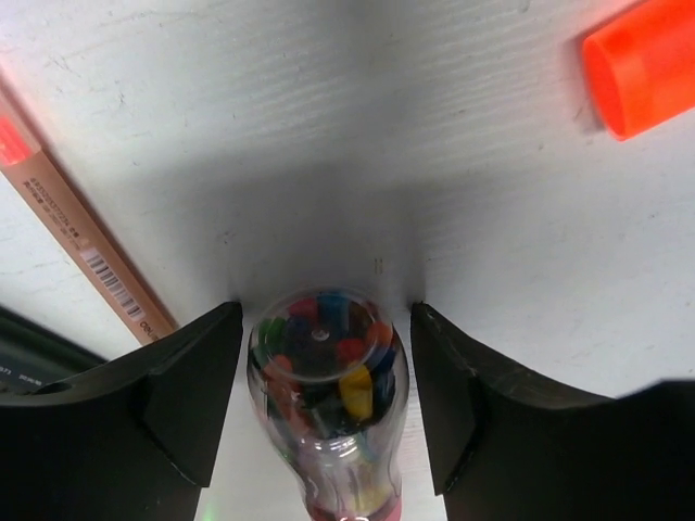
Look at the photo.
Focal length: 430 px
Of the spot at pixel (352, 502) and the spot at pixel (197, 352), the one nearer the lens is the spot at pixel (197, 352).
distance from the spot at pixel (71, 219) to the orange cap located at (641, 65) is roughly 6 inches
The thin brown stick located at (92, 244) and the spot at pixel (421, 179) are 4 inches apart.
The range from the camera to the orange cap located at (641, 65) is 3 inches.
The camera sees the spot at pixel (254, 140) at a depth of 4 inches.
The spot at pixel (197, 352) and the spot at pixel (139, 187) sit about 2 inches from each other.
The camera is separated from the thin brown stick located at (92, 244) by 5 inches.
